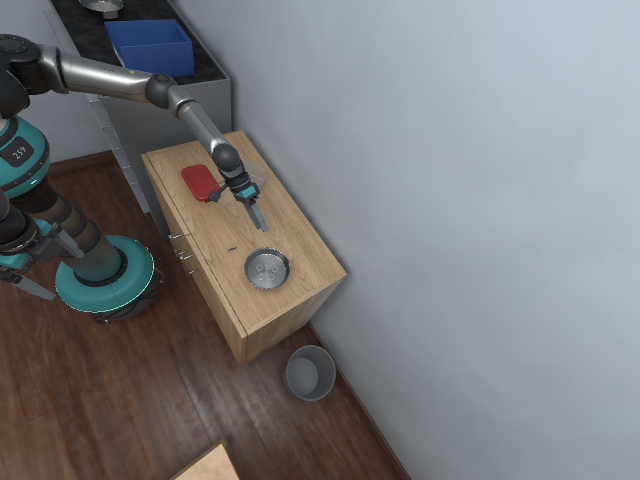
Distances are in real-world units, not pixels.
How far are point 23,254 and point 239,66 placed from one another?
3.142 ft

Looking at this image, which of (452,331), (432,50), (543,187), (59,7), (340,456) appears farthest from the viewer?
(340,456)

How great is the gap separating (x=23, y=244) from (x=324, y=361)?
1.30 m

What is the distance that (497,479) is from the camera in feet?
2.78

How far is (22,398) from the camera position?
1240mm

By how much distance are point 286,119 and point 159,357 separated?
132.3 cm

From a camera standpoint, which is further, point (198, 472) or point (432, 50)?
point (198, 472)

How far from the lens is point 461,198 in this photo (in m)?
0.57

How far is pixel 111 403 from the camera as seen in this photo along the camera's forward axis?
1.30 meters

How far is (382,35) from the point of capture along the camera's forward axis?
0.56 m

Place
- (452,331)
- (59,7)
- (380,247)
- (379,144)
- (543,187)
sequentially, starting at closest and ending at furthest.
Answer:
(543,187), (379,144), (452,331), (380,247), (59,7)

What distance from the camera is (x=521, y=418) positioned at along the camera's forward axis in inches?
26.68

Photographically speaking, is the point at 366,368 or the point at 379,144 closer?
the point at 379,144

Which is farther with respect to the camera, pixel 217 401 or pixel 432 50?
pixel 217 401

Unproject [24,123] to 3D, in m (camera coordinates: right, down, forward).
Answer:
(-0.707, -0.279, 0.674)

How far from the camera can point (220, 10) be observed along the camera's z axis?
1026 mm

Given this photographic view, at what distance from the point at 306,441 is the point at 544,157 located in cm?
156.4

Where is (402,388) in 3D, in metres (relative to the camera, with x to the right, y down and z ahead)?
(0.318, 0.573, 1.085)

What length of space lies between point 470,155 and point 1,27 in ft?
6.25

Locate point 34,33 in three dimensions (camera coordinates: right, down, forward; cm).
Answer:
(-127.4, -92.1, 125.6)

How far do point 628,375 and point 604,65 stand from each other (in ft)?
1.57

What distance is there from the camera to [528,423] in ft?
2.19

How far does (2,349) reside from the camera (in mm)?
1304
